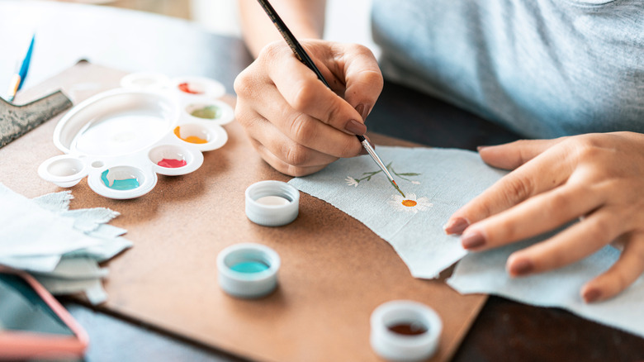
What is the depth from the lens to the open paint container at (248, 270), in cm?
71.7
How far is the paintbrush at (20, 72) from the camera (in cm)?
88.2
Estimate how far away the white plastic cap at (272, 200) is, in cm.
77.3
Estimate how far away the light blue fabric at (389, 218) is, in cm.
80.8
